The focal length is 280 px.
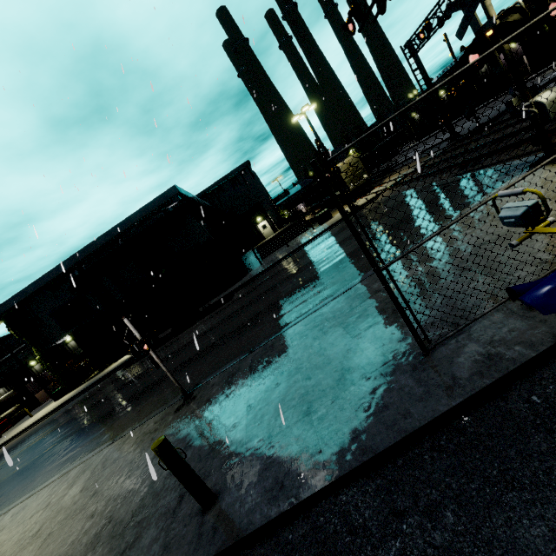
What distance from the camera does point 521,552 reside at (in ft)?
6.48

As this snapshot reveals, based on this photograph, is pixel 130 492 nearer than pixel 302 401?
No

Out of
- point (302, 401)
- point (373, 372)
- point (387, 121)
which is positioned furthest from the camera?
point (302, 401)

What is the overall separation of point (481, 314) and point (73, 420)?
2100 centimetres

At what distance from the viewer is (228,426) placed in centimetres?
540

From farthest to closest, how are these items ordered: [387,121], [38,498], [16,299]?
[16,299] > [38,498] > [387,121]

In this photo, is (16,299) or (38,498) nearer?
(38,498)

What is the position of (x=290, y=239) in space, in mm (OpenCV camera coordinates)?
(1480, -4541, 32656)

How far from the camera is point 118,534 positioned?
4.48 m

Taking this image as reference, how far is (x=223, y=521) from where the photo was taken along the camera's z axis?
3510mm

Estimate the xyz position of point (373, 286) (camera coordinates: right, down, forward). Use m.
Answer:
(2.46, 0.21, 7.20)

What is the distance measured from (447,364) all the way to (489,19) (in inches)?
346

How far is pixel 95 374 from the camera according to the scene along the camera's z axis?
29000 mm

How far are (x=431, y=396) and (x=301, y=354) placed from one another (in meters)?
3.19

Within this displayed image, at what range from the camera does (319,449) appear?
3.62 metres

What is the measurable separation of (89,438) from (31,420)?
917 inches

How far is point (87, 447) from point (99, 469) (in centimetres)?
413

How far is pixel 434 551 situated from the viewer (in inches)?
88.4

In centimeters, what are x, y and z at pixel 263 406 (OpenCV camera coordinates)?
(-27, 244, 529)

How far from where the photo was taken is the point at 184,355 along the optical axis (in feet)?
46.2

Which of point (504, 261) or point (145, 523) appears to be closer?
point (145, 523)

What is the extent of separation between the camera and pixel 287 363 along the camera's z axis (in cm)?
624

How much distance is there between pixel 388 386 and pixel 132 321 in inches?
272
